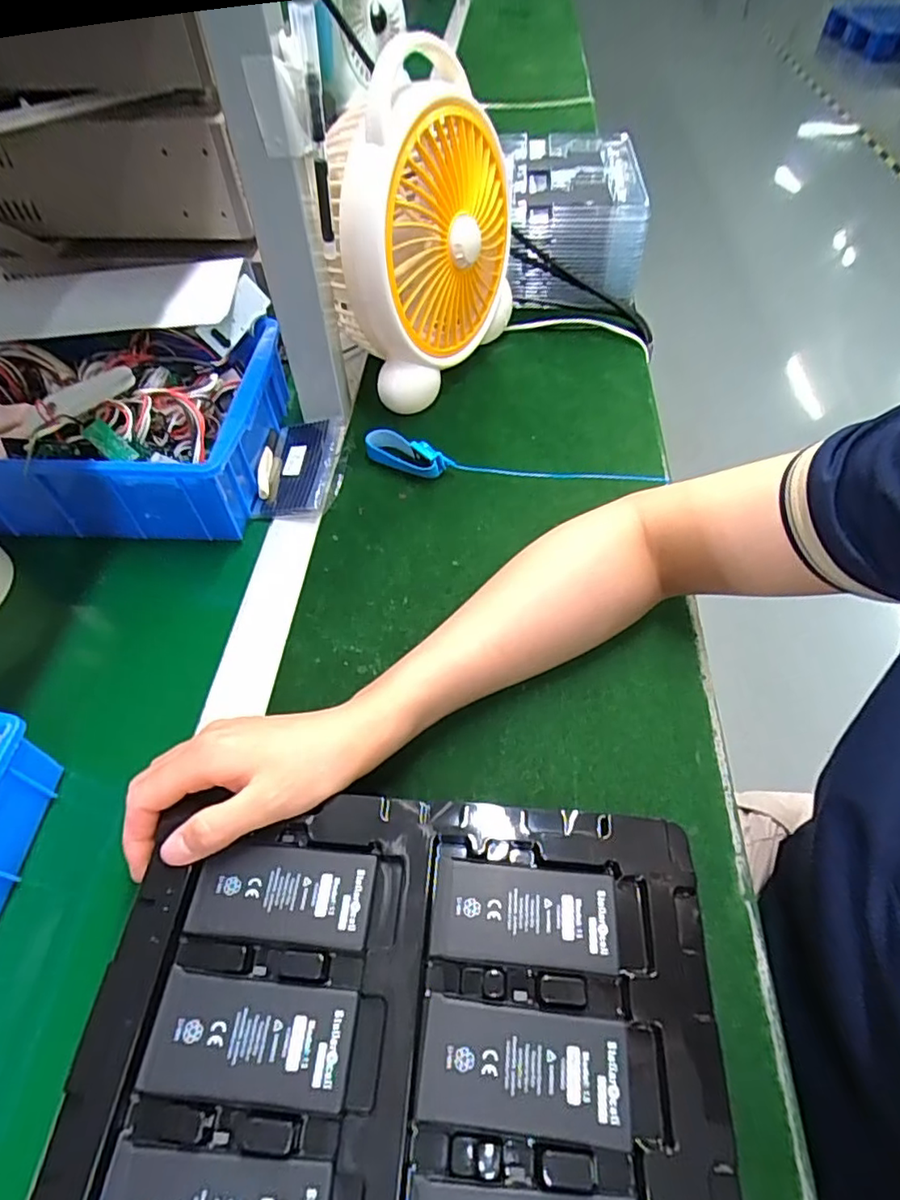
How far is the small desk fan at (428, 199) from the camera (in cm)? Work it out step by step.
Opposite edges: (414, 30), (423, 410)
Actual size ≈ 34.3 cm
Apparent size = √((423 − 414)² + (410 − 30)²) = 380 px
Focal length ≈ 590 px
Depth = focal length × actual size / apparent size = 590 × 34.3 / 380 = 53.3 cm
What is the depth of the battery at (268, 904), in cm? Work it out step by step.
Opposite edges: (195, 887), (370, 904)
Actual size ≈ 8.7 cm
Apparent size = √((370 − 195)² + (904 − 887)²) = 176 px
Depth = focal length × actual size / apparent size = 590 × 8.7 / 176 = 29.2 cm
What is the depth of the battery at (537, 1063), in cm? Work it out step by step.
Opposite edges: (419, 1058), (629, 1086)
Actual size ≈ 9.0 cm
Apparent size = √((629 − 419)² + (1086 − 1058)²) = 212 px
Depth = focal length × actual size / apparent size = 590 × 9.0 / 212 = 25.0 cm
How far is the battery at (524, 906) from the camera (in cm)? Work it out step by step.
Opposite edges: (432, 905), (616, 924)
Actual size ≈ 9.0 cm
Apparent size = √((616 − 432)² + (924 − 905)²) = 185 px
Depth = focal length × actual size / apparent size = 590 × 9.0 / 185 = 28.7 cm
